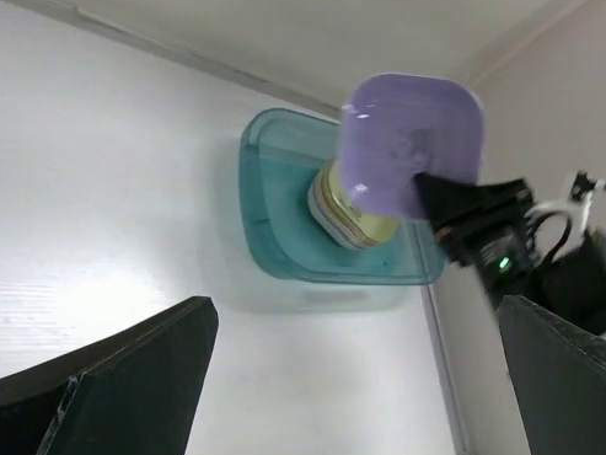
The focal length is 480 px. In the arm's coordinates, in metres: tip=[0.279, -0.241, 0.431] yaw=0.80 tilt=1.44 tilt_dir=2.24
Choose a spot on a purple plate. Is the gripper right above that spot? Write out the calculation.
Purple plate: pixel (408, 124)
Going straight down, the gripper lands at: (36, 439)
Error right in the picture ≈ 0.201 m
Error up in the picture ≈ 0.308 m
Picture right, in the arm's axes = (cos(yaw), sin(yaw)) = (cos(0.80), sin(0.80)) = (0.697, 0.717)
Picture up, in the arm's axes = (-sin(yaw), cos(yaw)) = (-0.717, 0.697)
Move = error right * picture right + error up * picture up = 0.201 * (0.697, 0.717) + 0.308 * (-0.717, 0.697) = (-0.081, 0.359) m
New position = tip + move = (0.279, -0.241) + (-0.081, 0.359) = (0.198, 0.118) m
Distance to move = sqrt((-0.081)^2 + 0.359^2) = 0.368 m
Lined up (within 0.02 m)? 0.368 >= 0.02, so no
